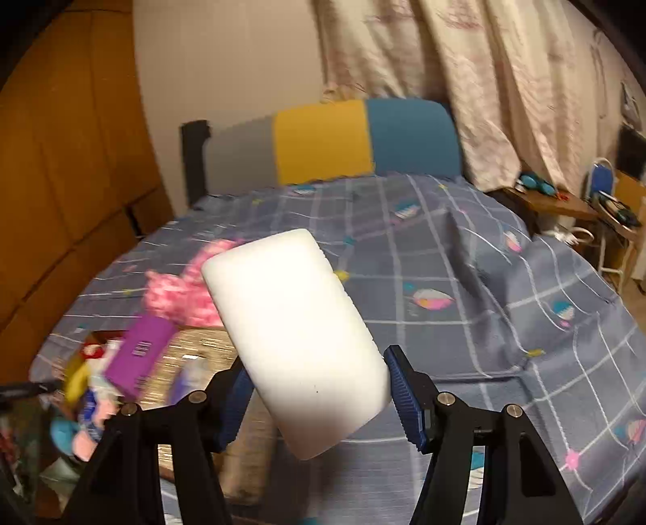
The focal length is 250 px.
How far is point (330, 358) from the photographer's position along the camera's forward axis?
96 mm

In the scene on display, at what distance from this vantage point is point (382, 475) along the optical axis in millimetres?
186

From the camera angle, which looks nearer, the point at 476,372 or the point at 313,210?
the point at 476,372

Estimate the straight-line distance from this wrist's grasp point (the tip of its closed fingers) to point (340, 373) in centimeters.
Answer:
3.5

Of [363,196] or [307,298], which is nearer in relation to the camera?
[307,298]

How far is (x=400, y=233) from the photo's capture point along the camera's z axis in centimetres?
56.3

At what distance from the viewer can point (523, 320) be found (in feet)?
0.96

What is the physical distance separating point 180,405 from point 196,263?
0.990 feet

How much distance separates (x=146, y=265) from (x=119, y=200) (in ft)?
2.18

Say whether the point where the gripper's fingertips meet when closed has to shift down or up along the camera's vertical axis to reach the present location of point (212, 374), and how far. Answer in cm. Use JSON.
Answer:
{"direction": "down", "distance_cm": 4.3}

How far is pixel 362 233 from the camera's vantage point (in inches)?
24.42

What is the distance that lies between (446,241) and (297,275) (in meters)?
0.46

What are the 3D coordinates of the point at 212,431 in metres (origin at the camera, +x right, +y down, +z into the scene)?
(-0.034, 0.047, 0.062)

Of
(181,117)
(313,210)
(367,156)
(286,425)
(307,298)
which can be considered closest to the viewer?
(286,425)

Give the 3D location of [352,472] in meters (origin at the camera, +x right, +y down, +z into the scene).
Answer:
(0.032, 0.191, 0.193)

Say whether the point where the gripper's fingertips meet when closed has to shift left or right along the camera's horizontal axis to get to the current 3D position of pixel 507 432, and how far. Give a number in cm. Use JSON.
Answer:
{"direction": "right", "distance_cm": 5.6}

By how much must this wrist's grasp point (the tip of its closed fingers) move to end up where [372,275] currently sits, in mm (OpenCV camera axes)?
(92, -49, 318)

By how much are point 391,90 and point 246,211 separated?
0.82 meters

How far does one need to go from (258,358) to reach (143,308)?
1.810ft

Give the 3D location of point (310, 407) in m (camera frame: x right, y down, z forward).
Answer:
(-0.004, 0.048, 0.087)

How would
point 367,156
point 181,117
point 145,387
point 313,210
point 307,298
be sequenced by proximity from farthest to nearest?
point 181,117 → point 367,156 → point 313,210 → point 145,387 → point 307,298

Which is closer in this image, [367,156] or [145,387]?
[145,387]

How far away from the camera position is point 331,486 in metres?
0.18

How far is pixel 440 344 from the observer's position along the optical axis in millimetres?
308

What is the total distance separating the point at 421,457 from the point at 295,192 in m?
0.79

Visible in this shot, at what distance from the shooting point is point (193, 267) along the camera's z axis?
0.33 metres

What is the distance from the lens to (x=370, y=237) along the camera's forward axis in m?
0.60
